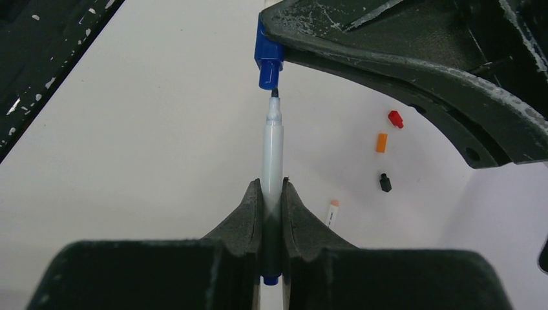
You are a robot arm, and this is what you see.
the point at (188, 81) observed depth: 282 mm
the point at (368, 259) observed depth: 33 mm
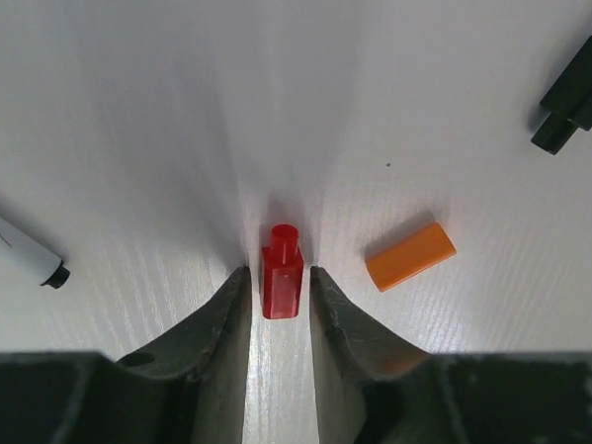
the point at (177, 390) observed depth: 44 mm
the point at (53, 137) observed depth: 109 mm
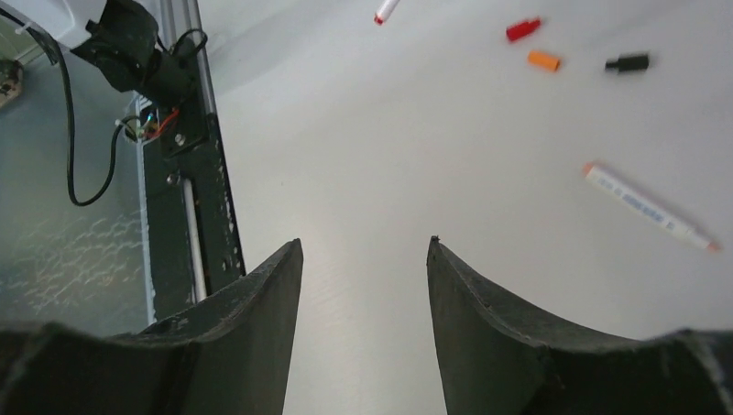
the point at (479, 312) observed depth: 84 mm
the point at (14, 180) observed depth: 638 mm
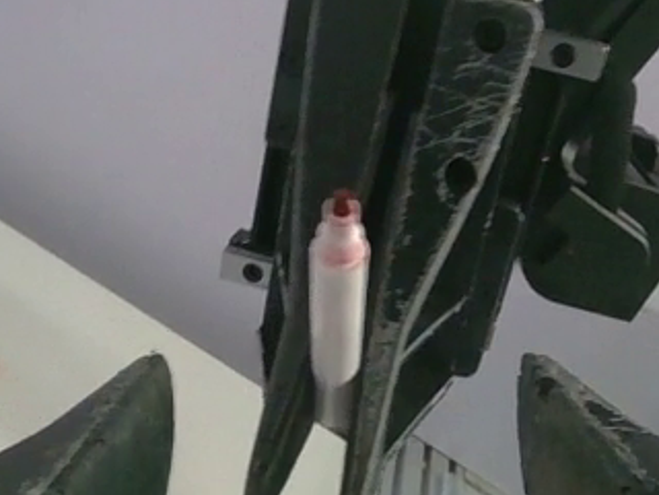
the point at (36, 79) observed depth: 768 mm
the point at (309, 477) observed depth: 733 mm
